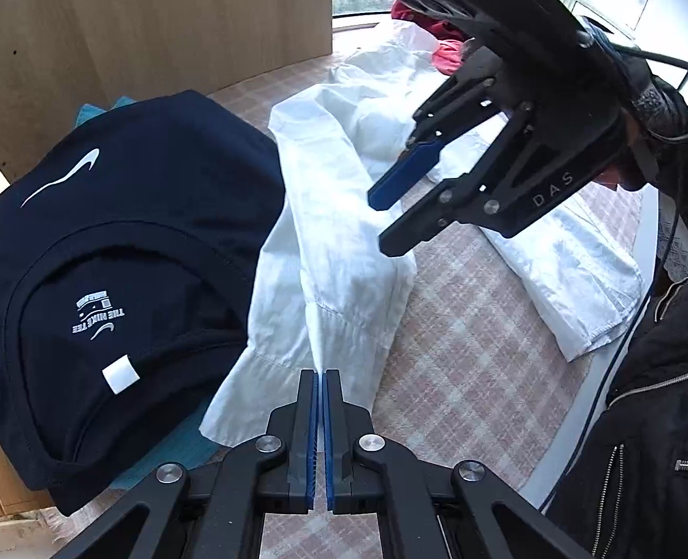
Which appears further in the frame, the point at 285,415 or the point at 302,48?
the point at 302,48

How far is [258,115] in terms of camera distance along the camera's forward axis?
361 mm

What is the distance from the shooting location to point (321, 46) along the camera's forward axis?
0.423 m

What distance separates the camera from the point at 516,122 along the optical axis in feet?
0.331

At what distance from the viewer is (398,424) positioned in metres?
0.247

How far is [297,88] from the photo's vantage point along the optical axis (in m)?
0.391

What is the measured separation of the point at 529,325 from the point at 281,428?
0.301 m

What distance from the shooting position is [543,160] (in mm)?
98

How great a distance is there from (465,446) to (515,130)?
254 mm

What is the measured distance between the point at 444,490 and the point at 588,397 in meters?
0.349

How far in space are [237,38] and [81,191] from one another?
31.4cm

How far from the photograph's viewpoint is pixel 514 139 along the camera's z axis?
0.100 meters

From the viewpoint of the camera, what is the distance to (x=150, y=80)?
0.282m

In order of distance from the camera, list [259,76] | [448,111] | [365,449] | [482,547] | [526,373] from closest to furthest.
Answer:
[482,547] < [365,449] < [448,111] < [526,373] < [259,76]

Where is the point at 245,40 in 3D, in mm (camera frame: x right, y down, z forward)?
(-125, -327, 330)

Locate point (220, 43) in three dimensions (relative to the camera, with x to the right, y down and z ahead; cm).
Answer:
(-15.2, -30.9, 31.0)

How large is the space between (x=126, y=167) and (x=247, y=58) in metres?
0.309

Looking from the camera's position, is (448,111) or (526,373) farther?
(526,373)

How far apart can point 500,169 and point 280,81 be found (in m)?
0.405

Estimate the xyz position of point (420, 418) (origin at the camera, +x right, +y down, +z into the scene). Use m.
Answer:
(0.067, 0.118, 0.250)

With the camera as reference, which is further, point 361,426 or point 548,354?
point 548,354

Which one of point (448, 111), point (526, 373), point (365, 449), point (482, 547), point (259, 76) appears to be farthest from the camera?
point (259, 76)

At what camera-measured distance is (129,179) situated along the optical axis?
0.160 metres
